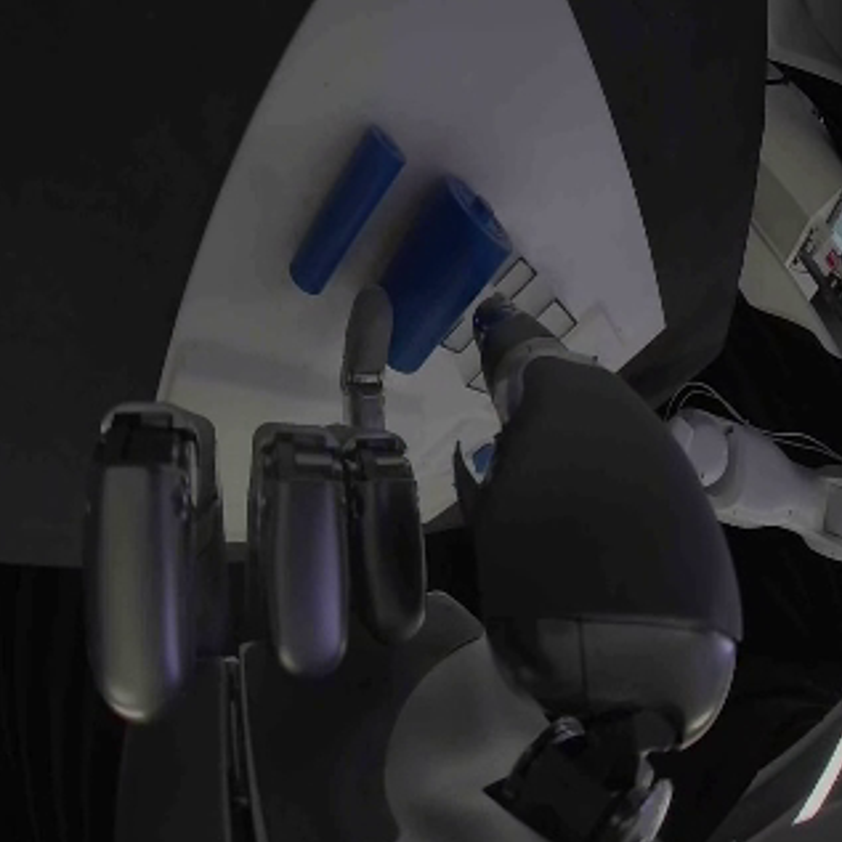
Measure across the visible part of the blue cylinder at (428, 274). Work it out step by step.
Actual span ≈ 3.1 cm
Opposite edges: (396, 251), (469, 305)
Apparent span = √((469 − 396)² + (305 − 251)²) = 91 px
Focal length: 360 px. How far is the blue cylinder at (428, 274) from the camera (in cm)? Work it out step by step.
Distance = focal length × actual span ÷ apparent span = 360 × 3.1 ÷ 91 = 12.3 cm
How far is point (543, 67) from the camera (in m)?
0.104
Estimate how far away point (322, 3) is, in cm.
7.1
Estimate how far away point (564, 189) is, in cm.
15.1
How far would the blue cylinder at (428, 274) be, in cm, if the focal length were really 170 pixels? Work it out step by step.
Distance = focal length × actual span ÷ apparent span = 170 × 3.1 ÷ 91 = 5.8 cm
